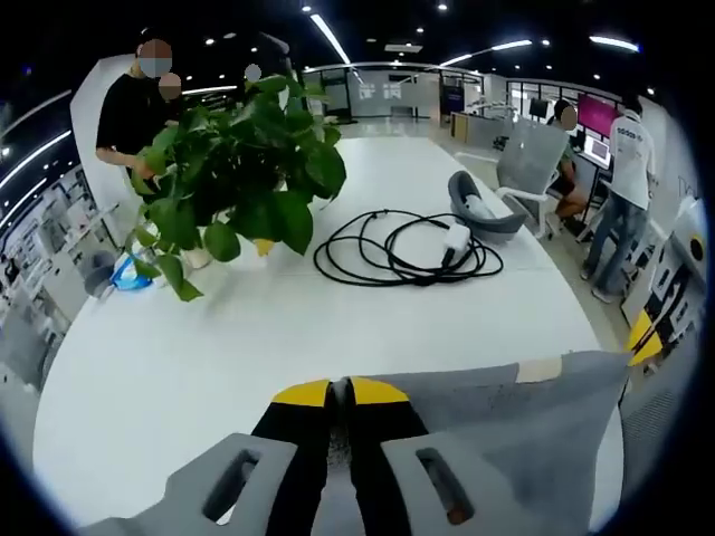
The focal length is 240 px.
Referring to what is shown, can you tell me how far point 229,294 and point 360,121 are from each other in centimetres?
651.4

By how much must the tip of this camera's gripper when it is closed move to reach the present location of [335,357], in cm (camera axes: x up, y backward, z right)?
(-5.0, -13.7, -1.3)

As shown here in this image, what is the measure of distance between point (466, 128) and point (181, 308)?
582.1 cm

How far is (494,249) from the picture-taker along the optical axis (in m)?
0.384

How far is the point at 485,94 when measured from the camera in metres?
4.143

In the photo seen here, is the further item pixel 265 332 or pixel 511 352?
pixel 265 332

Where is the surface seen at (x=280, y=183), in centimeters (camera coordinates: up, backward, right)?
(11.6, -29.1, -9.1)

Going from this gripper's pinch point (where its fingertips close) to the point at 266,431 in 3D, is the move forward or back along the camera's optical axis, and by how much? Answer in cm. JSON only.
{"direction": "back", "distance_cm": 6.0}

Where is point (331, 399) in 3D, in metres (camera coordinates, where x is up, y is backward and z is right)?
(-0.057, -0.095, -0.008)

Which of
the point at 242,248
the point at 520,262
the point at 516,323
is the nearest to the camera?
the point at 516,323

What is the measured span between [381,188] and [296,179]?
382mm

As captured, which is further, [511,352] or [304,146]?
[304,146]

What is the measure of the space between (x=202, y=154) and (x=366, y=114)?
21.365 ft

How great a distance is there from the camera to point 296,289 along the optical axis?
35.2 centimetres

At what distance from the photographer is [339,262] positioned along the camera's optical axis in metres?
0.391

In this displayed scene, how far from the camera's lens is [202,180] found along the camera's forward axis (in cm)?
23.2

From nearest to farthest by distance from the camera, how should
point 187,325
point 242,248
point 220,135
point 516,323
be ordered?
point 220,135 < point 516,323 < point 187,325 < point 242,248

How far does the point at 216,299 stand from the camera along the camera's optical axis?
13.72 inches

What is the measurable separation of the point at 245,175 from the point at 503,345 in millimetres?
390

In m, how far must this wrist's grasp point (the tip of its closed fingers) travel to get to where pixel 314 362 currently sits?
0.150

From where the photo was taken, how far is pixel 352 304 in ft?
1.056

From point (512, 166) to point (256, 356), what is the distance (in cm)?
142.0

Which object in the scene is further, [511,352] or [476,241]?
[476,241]

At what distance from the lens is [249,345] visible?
0.918ft

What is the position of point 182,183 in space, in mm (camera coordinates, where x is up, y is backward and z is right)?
(108, -224, -206)

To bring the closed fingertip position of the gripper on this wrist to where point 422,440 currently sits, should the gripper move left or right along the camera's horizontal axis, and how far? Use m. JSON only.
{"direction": "right", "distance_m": 0.025}

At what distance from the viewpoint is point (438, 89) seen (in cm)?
457.5
